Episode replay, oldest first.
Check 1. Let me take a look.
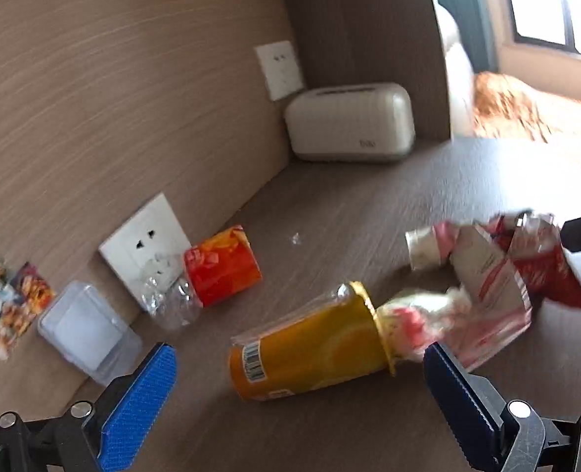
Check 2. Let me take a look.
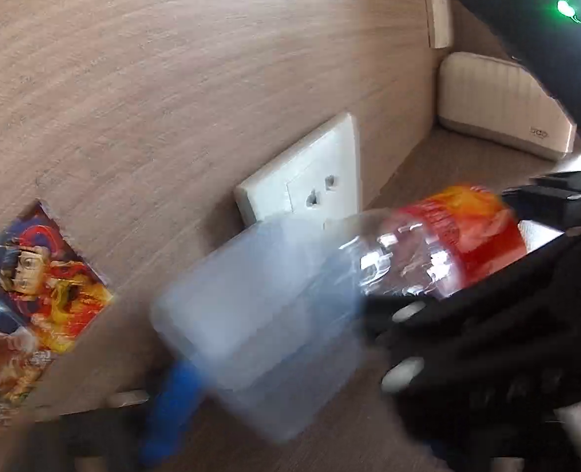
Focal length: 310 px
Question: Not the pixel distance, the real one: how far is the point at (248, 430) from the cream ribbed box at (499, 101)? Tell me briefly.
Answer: Looks like 14.5 inches.

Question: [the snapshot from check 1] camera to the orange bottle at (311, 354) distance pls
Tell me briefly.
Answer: 5.7 inches.

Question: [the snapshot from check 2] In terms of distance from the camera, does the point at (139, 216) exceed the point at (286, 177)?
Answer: no

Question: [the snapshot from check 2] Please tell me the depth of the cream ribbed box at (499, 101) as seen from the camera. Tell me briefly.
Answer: Somewhere near 9.9 inches.

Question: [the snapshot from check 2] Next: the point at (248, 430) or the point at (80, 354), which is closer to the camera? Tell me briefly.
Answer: Closer: the point at (80, 354)

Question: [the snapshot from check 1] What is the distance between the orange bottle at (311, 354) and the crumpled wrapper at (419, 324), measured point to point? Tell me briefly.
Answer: About 2.2 inches.

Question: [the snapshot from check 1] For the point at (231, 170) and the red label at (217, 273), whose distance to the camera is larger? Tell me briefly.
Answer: I'd go with the point at (231, 170).

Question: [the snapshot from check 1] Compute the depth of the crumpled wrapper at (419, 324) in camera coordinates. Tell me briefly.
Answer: The crumpled wrapper at (419, 324) sits about 5.4 inches away.

